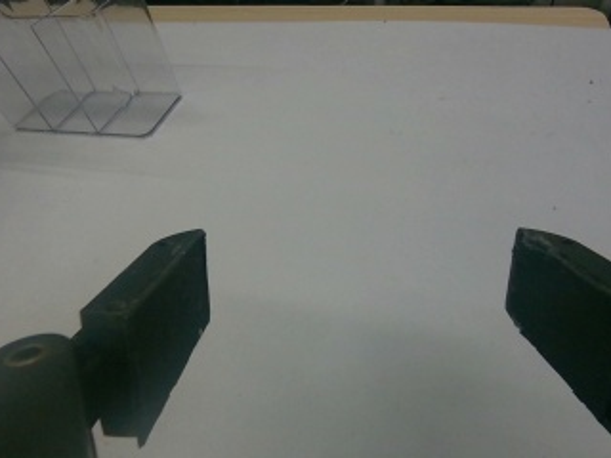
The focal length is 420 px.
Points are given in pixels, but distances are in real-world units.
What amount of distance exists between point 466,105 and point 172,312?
0.844 feet

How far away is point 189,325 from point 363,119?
225 mm

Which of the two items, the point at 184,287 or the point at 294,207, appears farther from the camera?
the point at 294,207

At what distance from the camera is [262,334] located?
18.3 cm

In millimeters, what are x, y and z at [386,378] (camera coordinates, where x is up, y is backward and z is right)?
(-59, -163, 32)

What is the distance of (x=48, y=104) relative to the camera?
0.30 m

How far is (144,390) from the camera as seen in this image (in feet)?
0.23

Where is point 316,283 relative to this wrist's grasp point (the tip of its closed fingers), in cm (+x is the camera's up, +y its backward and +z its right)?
(-1.7, -8.6, -0.8)

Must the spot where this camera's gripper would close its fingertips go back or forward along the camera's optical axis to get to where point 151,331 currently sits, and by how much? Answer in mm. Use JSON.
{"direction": "back", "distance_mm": 41}

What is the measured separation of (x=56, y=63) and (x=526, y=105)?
309 millimetres

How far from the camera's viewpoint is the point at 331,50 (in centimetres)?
35.3

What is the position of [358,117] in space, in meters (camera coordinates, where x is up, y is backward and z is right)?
(0.077, -0.284, 0.036)

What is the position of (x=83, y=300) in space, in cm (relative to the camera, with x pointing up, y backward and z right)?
(-3.6, -21.0, -11.1)

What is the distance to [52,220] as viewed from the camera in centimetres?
25.4

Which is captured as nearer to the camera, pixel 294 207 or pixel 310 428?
pixel 310 428

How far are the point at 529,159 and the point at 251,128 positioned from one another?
0.588 feet

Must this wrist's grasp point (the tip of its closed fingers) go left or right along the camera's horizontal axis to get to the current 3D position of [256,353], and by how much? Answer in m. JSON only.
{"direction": "left", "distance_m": 0.033}

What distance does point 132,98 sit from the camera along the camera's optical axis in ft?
1.01

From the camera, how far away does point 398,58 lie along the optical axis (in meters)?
0.33

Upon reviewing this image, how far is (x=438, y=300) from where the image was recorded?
0.18 metres

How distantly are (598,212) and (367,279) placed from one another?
12.2 cm

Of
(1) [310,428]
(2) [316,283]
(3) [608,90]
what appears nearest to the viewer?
(1) [310,428]

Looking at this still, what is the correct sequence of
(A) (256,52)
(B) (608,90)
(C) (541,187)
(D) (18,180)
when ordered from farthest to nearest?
(A) (256,52), (D) (18,180), (B) (608,90), (C) (541,187)

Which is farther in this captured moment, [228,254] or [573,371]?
[228,254]

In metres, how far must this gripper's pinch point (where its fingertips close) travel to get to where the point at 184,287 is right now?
0.05

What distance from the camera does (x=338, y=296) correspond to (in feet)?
0.63

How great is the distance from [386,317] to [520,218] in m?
0.09
